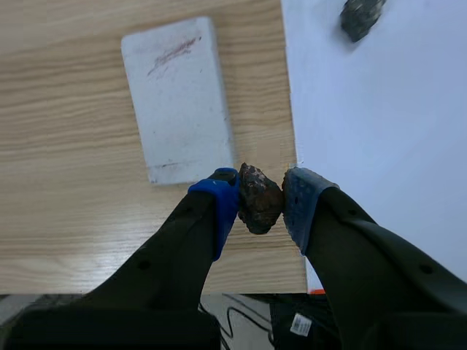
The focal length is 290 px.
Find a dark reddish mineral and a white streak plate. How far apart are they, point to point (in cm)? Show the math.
Dark reddish mineral: pixel (260, 199), depth ≈ 13.5 cm
White streak plate: pixel (176, 102), depth ≈ 18.5 cm
Difference in the image plane ≈ 7.7 cm
Depth difference = 18.5 − 13.5 = 5.0 cm
Distance = √(difference in the image plane² + depth difference²) = √(7.7² + 5.0²) = 9.2 cm
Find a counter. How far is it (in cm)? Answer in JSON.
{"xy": [66, 219], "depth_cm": 23.6}
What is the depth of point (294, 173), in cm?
13.3
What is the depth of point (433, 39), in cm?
16.1
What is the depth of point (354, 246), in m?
0.091
